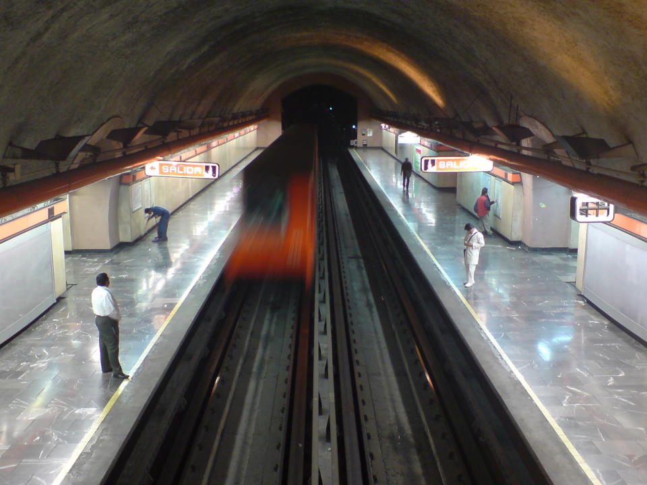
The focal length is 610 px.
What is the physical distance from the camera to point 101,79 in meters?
7.95

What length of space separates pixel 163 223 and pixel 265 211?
4.28m

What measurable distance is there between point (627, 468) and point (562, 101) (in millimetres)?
4497

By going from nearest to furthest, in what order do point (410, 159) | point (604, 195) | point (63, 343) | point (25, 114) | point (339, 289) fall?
point (604, 195)
point (25, 114)
point (63, 343)
point (339, 289)
point (410, 159)

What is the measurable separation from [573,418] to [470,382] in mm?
1227

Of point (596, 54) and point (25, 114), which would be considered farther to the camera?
point (25, 114)

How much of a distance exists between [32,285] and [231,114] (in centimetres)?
1351

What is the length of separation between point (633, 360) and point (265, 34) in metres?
8.97

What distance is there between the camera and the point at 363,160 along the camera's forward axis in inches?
1292

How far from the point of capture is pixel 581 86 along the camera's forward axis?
677 cm

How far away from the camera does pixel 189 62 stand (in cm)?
1055

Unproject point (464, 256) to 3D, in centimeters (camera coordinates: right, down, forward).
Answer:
(245, 24, 1061)

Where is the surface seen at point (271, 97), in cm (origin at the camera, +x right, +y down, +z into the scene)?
(-330, -929, 3909)

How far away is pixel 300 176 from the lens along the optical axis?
508 inches

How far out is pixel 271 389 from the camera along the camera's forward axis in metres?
7.29

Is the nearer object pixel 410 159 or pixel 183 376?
pixel 183 376

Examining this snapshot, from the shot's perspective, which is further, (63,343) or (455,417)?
(63,343)

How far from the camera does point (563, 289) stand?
10.6 m

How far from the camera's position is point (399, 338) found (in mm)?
8977

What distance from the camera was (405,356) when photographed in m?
8.34

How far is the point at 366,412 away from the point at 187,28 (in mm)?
5503

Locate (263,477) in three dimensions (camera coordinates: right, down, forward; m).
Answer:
(-0.54, 2.12, 5.52)

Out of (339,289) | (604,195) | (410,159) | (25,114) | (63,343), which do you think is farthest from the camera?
(410,159)
